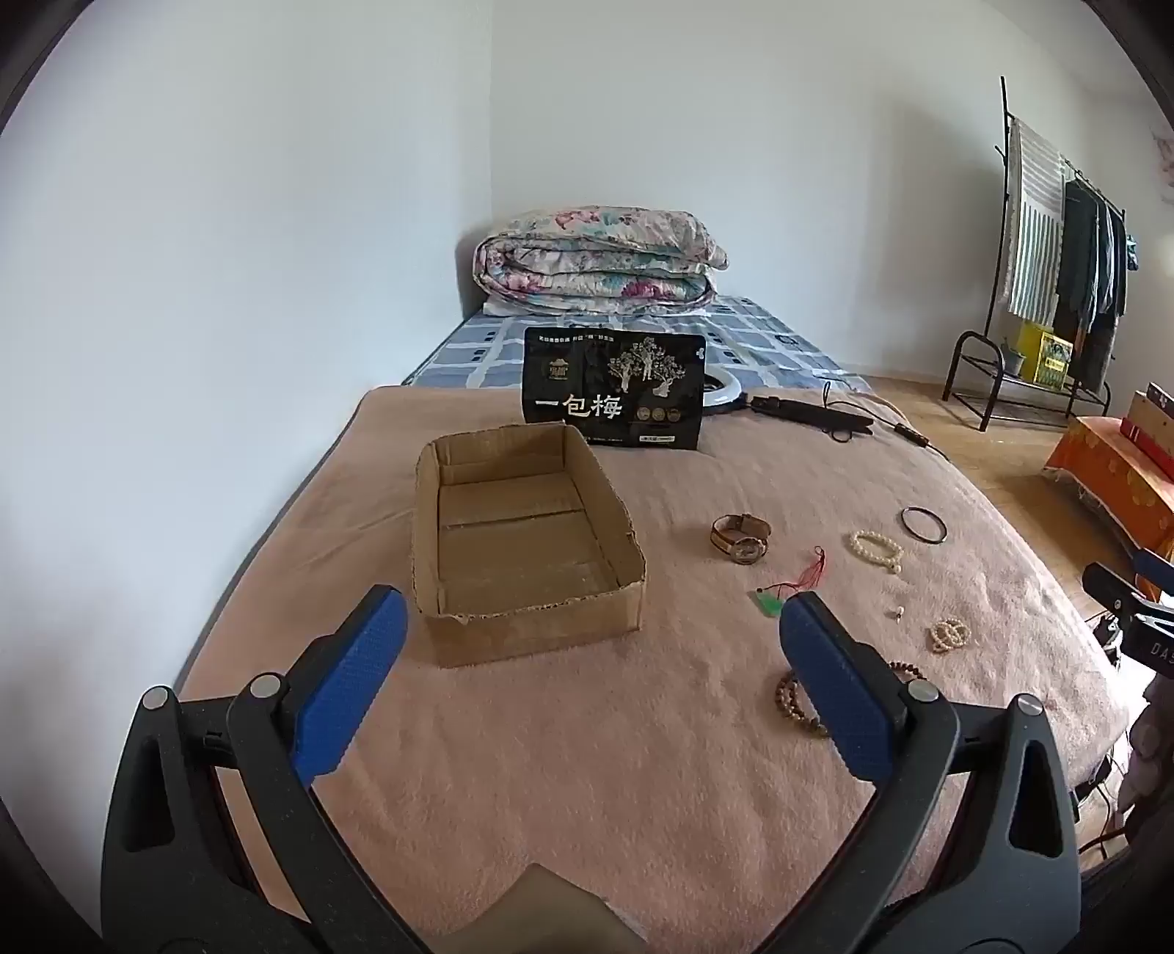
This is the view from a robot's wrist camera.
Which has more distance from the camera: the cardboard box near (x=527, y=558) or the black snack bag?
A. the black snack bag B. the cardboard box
A
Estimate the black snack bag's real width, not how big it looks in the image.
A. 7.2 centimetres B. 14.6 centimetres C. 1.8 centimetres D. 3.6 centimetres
B
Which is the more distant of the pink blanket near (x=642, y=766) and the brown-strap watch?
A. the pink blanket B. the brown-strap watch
B
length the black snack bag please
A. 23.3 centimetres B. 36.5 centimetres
A
